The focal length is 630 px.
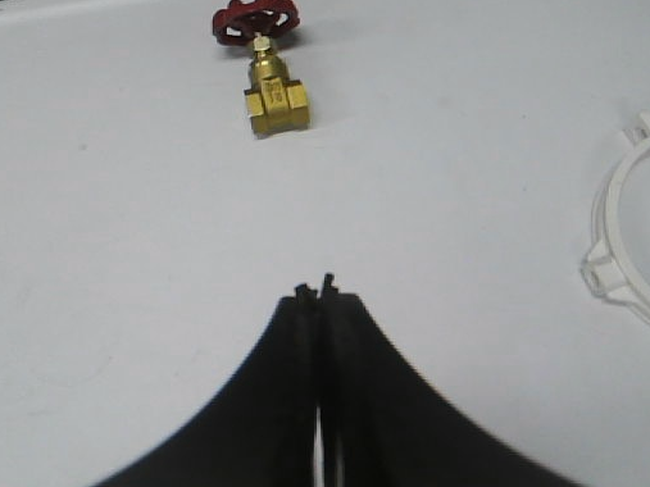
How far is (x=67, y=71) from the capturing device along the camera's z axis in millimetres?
381

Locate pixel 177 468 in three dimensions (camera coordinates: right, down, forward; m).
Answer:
(-0.015, 0.023, 0.067)

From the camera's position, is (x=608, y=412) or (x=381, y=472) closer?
(x=381, y=472)

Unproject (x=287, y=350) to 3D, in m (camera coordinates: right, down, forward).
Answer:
(-0.006, 0.017, 0.103)

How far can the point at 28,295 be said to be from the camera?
1.097 ft

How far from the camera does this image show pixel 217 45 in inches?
15.28

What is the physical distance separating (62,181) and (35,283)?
0.060m

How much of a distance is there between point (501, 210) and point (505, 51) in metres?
0.109

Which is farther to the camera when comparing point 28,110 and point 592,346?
point 28,110

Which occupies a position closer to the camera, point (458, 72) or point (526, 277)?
point (526, 277)

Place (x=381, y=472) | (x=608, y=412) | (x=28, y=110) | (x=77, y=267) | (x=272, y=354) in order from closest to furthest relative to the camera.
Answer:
(x=381, y=472)
(x=272, y=354)
(x=608, y=412)
(x=77, y=267)
(x=28, y=110)

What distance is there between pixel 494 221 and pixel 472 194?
0.019m

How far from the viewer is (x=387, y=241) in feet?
1.137

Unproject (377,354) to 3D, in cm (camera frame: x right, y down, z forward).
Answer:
(0.8, 1.7, 9.9)

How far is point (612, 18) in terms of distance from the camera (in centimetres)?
39.7

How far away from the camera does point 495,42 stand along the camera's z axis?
0.391 m

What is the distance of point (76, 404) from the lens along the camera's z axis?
316mm

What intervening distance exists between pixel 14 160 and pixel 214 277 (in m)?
0.139

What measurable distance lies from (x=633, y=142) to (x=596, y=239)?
0.223 feet

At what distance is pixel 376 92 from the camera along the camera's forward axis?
1.241ft

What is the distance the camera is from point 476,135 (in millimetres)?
369

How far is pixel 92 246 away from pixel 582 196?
10.75 inches

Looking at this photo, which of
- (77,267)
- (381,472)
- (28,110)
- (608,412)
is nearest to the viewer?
(381,472)
